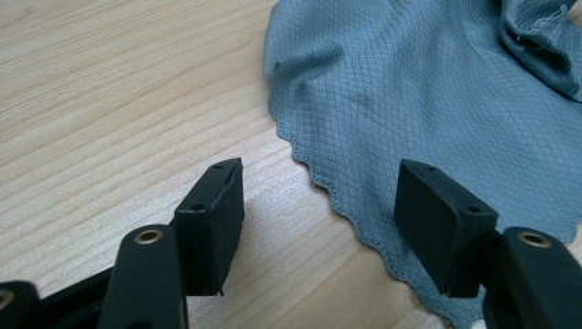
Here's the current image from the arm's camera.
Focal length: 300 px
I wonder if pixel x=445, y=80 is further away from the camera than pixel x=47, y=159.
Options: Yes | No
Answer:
Yes
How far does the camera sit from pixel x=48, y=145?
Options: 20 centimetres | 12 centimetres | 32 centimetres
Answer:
12 centimetres
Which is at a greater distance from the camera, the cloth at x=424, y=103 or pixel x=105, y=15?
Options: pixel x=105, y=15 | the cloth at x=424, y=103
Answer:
pixel x=105, y=15
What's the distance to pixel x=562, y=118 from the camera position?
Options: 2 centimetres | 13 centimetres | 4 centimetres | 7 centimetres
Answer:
13 centimetres
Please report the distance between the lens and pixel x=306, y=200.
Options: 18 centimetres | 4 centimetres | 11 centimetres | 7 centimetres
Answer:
11 centimetres
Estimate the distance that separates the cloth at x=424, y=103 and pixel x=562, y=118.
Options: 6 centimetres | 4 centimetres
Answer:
6 centimetres
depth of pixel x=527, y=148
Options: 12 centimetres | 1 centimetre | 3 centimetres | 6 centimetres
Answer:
12 centimetres
